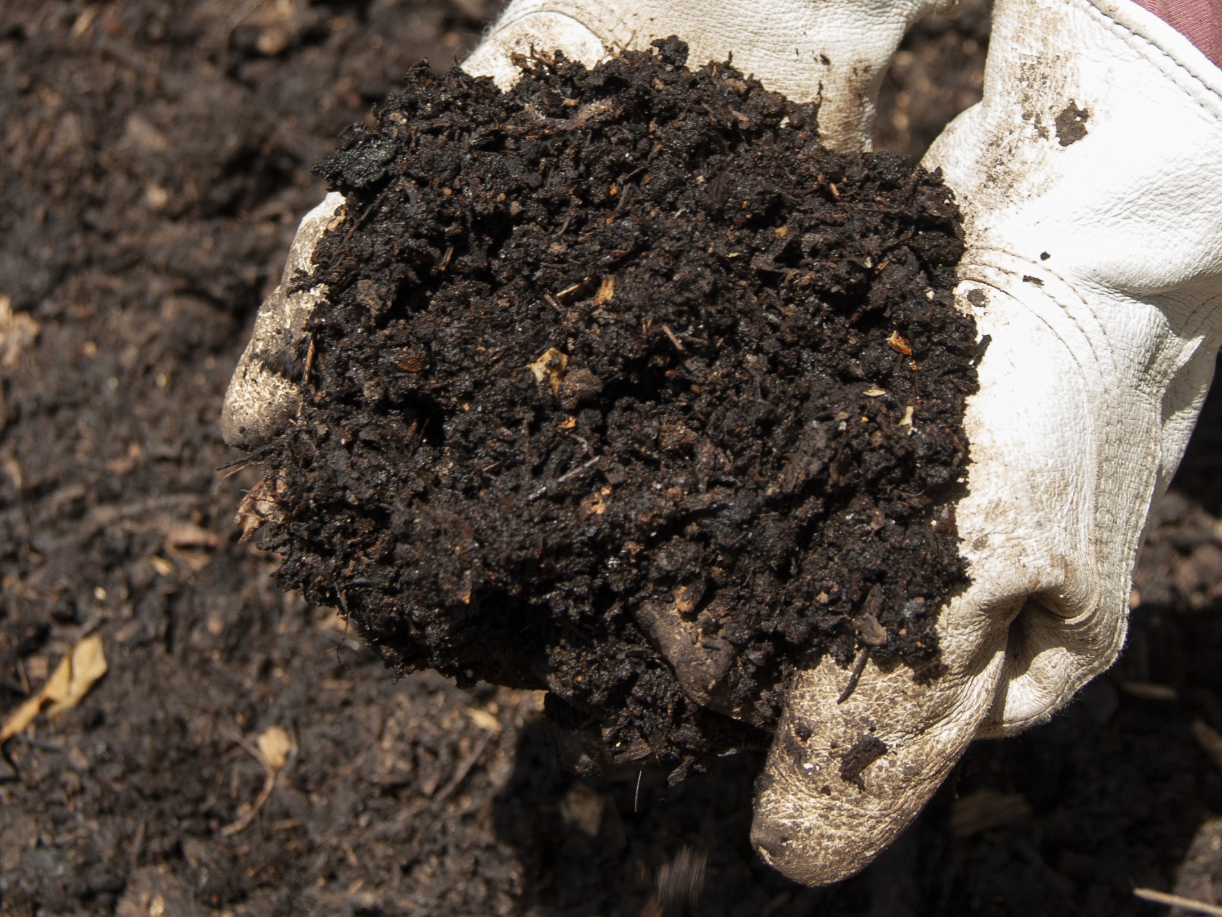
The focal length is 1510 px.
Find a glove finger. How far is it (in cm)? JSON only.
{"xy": [863, 761], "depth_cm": 31.7}
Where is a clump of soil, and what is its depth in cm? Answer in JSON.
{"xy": [628, 400], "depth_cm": 31.5}
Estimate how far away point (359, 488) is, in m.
0.314
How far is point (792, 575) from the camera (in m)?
0.314
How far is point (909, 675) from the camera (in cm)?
31.6
